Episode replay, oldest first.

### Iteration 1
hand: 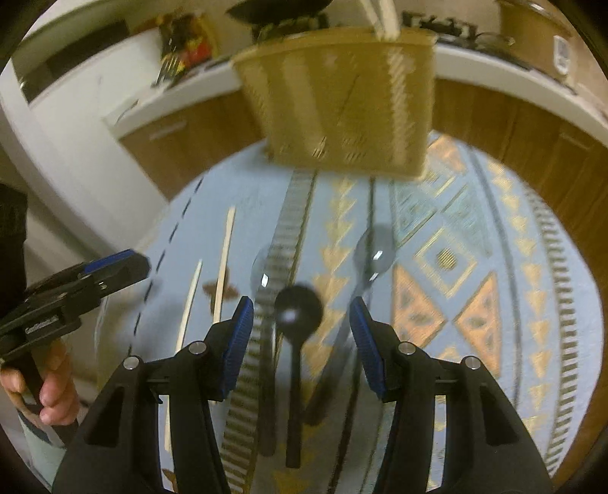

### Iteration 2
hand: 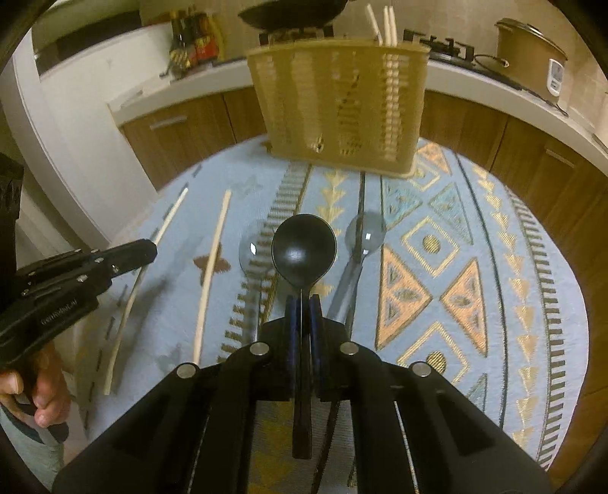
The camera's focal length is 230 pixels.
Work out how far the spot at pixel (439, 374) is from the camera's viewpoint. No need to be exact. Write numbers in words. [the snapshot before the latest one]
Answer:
six centimetres
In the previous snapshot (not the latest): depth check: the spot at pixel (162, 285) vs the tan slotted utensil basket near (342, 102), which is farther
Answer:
the spot at pixel (162, 285)
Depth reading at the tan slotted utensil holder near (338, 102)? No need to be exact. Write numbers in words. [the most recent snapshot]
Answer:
nineteen centimetres
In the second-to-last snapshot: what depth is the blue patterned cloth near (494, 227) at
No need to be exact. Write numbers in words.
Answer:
sixteen centimetres
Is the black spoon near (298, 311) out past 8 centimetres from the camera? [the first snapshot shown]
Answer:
yes
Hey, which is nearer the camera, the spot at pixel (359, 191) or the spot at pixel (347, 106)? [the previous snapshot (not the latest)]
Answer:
the spot at pixel (347, 106)
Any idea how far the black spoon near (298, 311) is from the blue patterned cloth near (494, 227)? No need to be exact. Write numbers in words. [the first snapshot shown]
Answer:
nineteen centimetres
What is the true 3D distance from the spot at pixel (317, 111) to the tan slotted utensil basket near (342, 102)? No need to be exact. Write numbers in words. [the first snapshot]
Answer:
three centimetres
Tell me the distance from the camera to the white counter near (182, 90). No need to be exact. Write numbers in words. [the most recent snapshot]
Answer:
thirty-eight centimetres
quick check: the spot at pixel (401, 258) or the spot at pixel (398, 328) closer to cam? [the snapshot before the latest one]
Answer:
the spot at pixel (398, 328)
